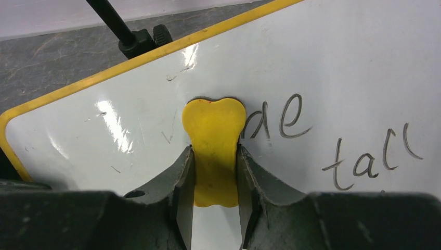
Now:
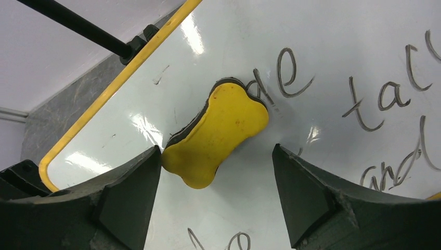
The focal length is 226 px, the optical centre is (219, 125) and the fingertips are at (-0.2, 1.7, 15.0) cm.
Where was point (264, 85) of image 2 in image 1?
[268, 119]
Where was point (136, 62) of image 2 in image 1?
[158, 52]
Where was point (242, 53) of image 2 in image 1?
[260, 84]
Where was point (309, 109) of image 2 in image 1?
[297, 153]
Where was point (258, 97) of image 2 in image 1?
[258, 127]
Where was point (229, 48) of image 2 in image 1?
[251, 75]
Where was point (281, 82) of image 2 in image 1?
[283, 121]
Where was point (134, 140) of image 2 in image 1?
[122, 126]
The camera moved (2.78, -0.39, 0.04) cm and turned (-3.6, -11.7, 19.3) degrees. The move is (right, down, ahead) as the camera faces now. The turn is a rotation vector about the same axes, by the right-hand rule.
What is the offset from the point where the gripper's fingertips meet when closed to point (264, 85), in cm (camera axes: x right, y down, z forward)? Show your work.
Same point in image 1: (268, 119)
Lens distortion: small
Without the rotation = (268, 119) rotated by (3.6, 11.7, -19.3) degrees = (311, 79)
Shift in x = 311 - 264 = 47 px
Pixels from centre = 311 - 219 = 92 px
Depth = (focal length × move right - pixels from centre × move ahead) / shift = (226 × 2.78 - 92 × 0.04) / 47 = (628.28 - 3.68) / 47 = 624.6 / 47 = 13.3 cm
Right of the camera = (x - centre x) × depth / focal length = (264 - 219) × 13.3 / 226 = 2.6 cm
Down from the camera = (y - centre y) × depth / focal length = (85 - 125) × 13.3 / 226 = -2.4 cm
Offset = (right, down, depth) - fingertips = (2.6, -2.4, 13.3) - (-0.2, 1.7, 15.0) = (2.8, -4.1, -1.7) cm
Would the fingertips close on that exact spot? no
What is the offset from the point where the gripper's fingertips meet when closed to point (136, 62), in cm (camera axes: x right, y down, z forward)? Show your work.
Same point in image 1: (158, 52)
Lens distortion: small
Without the rotation = (158, 52) rotated by (3.6, 11.7, -19.3) degrees = (182, 56)
Shift in x = 182 - 136 = 46 px
Pixels from centre = 182 - 219 = -37 px
Depth = (focal length × move right - pixels from centre × move ahead) / shift = (226 × 2.78 - (-37) × 0.04) / 46 = (628.28 - (-1.48)) / 46 = 629.76 / 46 = 13.7 cm
Right of the camera = (x - centre x) × depth / focal length = (136 - 219) × 13.7 / 226 = -5.0 cm
Down from the camera = (y - centre y) × depth / focal length = (62 - 125) × 13.7 / 226 = -3.8 cm
Offset = (right, down, depth) - fingertips = (-5.0, -3.8, 13.7) - (-0.2, 1.7, 15.0) = (-4.8, -5.5, -1.3) cm
Would the fingertips close on that exact spot? no
